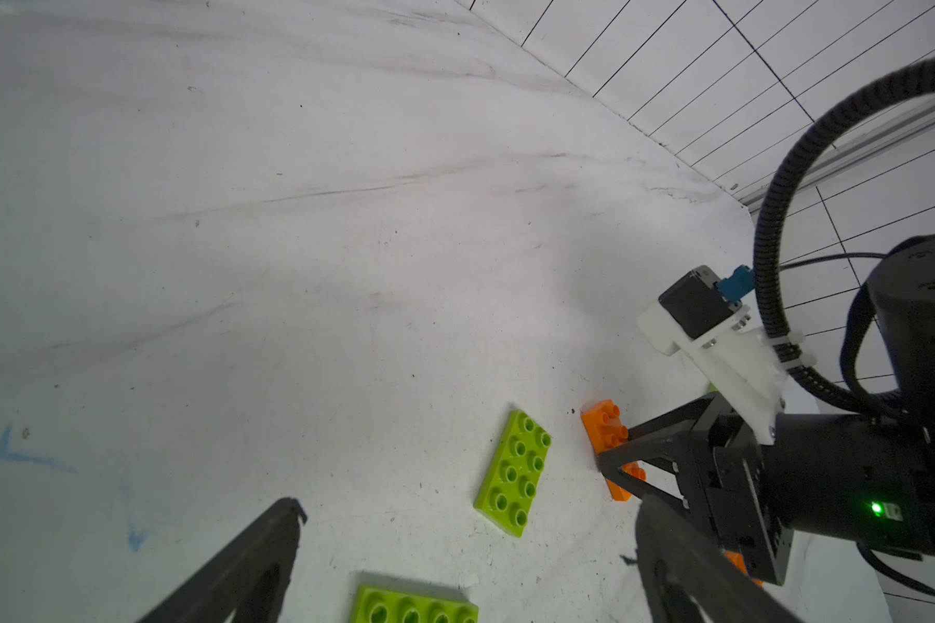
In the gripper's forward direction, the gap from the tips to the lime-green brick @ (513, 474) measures 8.6 cm.
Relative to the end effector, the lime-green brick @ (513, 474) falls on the right.
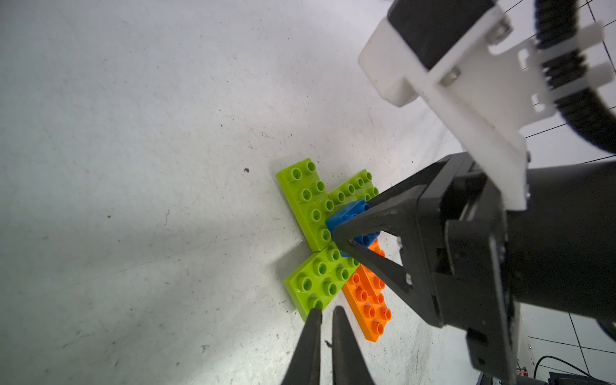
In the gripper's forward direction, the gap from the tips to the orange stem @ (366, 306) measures 6.2 cm.
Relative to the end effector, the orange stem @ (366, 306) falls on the right.
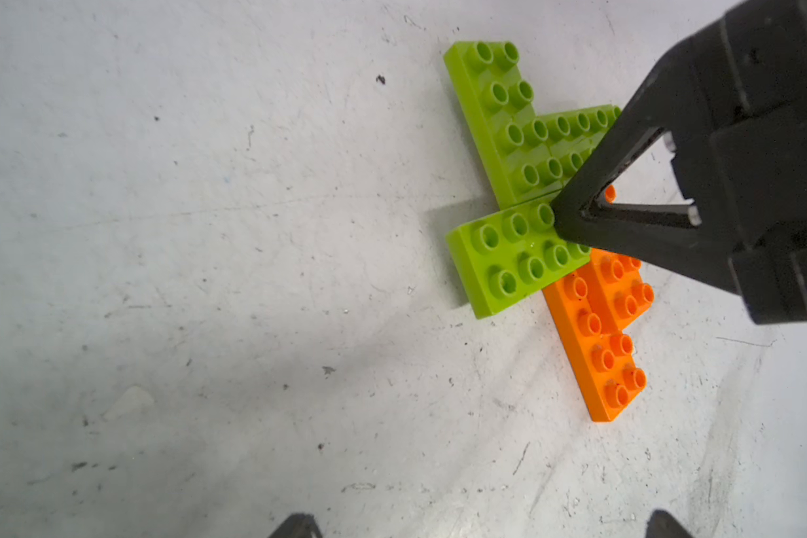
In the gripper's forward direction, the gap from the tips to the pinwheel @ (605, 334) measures 10.2 cm.
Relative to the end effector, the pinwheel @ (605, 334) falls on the right.
